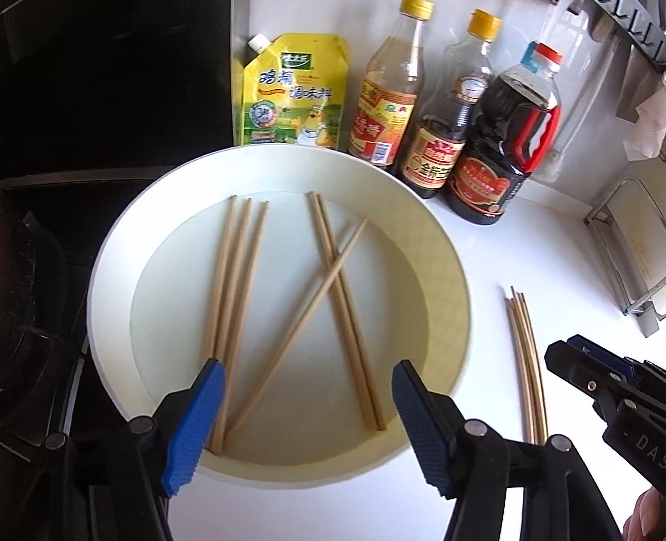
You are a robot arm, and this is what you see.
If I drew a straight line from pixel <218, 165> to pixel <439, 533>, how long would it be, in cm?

39.3 centimetres.

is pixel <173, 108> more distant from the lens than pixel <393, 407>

Yep.

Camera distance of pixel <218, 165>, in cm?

27.9 centimetres.

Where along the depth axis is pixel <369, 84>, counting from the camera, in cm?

30.0 centimetres.

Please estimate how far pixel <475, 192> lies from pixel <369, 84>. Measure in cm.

18.8 centimetres.

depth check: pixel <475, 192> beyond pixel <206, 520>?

Yep.

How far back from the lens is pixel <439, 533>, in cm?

18.8 centimetres.

